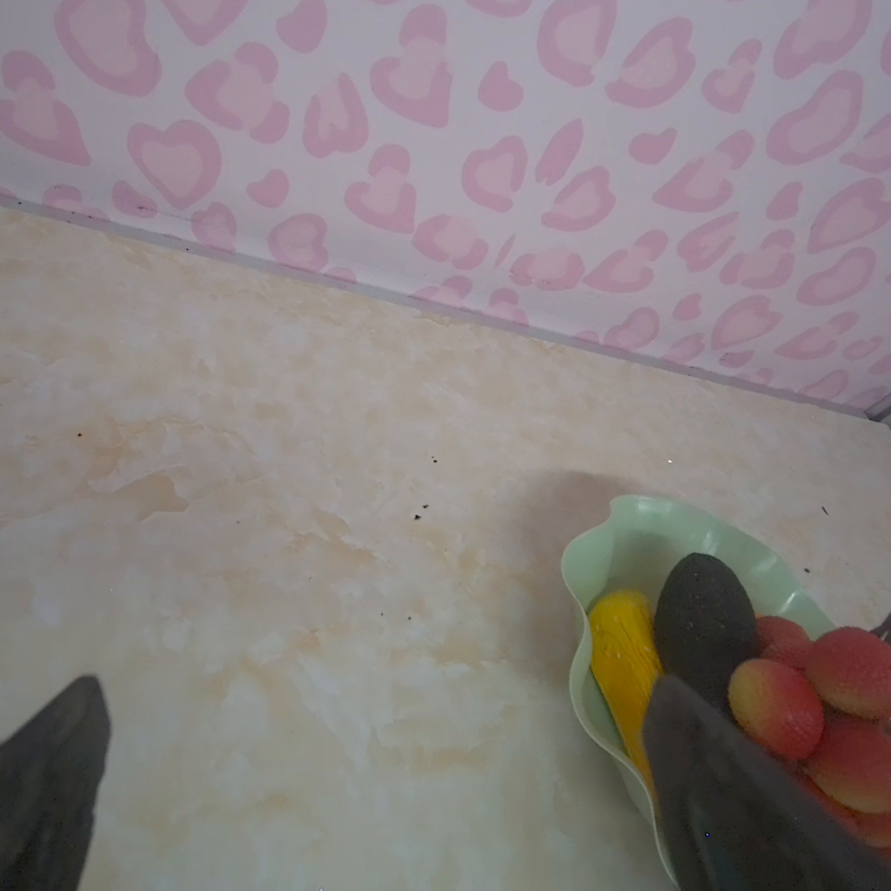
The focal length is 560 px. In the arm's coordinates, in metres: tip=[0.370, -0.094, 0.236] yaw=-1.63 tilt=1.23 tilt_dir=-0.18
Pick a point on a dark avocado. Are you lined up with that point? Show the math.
Dark avocado: at (706, 642)
Going straight down, the gripper lands at: (202, 861)
Gap right in the image ~ 0.250 m
Gap up in the image ~ 0.087 m
Image right, in the arm's axes = (cos(yaw), sin(yaw)) = (cos(-1.63), sin(-1.63)) = (-0.059, -0.998)
Image up, in the arm's axes = (-sin(yaw), cos(yaw)) = (0.998, -0.059)
Move = gap right * image right + gap up * image up = 0.250 * (-0.059, -0.998) + 0.087 * (0.998, -0.059) = (0.072, -0.255) m
Target = tip + move = (0.370, -0.094) + (0.072, -0.255) = (0.442, -0.349) m
Distance to move = sqrt(0.072**2 + (-0.255)**2) = 0.265 m
Lined up (within 0.02 m)? 0.265 >= 0.02, so no
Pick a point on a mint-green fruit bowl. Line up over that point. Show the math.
Mint-green fruit bowl: at (622, 554)
Going straight down, the gripper lands at: (202, 861)
Gap right in the image ~ 0.239 m
Gap up in the image ~ 0.149 m
Image right, in the arm's axes = (cos(yaw), sin(yaw)) = (cos(-1.63), sin(-1.63)) = (-0.059, -0.998)
Image up, in the arm's axes = (-sin(yaw), cos(yaw)) = (0.998, -0.059)
Move = gap right * image right + gap up * image up = 0.239 * (-0.059, -0.998) + 0.149 * (0.998, -0.059) = (0.135, -0.247) m
Target = tip + move = (0.370, -0.094) + (0.135, -0.247) = (0.505, -0.341) m
Distance to move = sqrt(0.135**2 + (-0.247)**2) = 0.281 m
Lined up already (within 0.02 m)? 0.281 >= 0.02, so no
